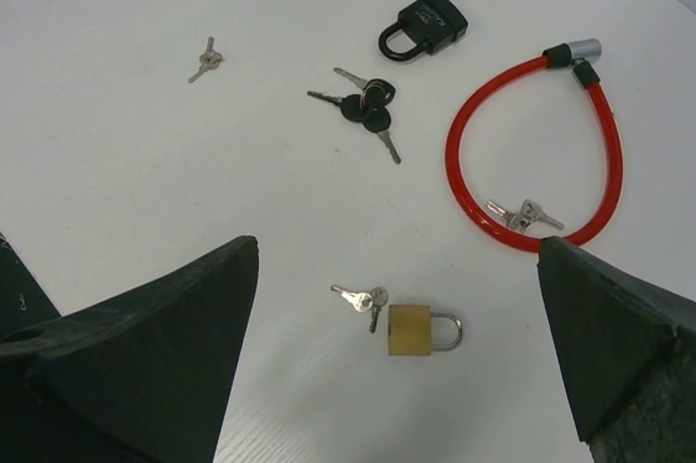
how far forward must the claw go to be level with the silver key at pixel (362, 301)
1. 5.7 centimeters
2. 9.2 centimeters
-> 2.
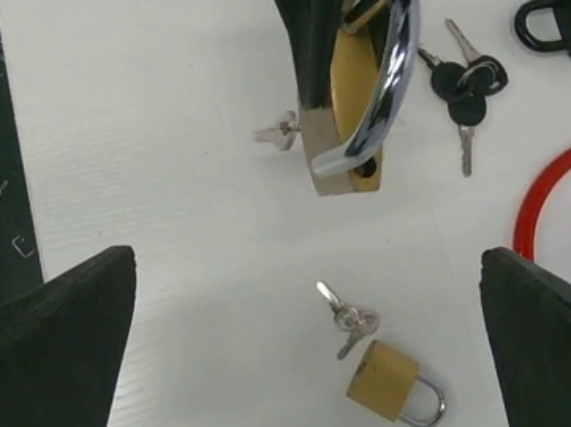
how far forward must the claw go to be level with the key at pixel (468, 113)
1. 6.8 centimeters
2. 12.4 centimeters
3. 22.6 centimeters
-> 3.
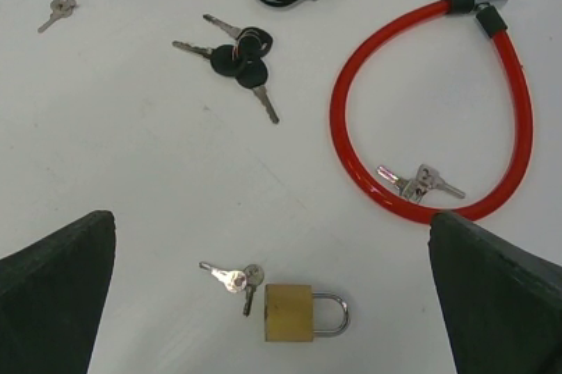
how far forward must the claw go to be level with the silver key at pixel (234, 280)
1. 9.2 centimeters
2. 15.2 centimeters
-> 1.
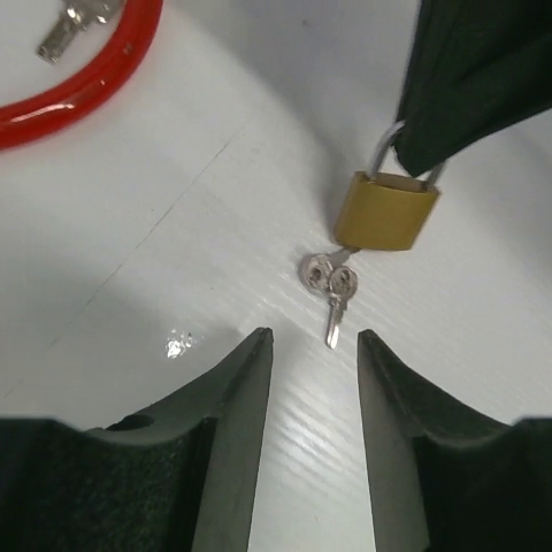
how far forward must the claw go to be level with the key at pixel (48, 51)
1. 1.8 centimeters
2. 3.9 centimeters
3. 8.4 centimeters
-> 3.
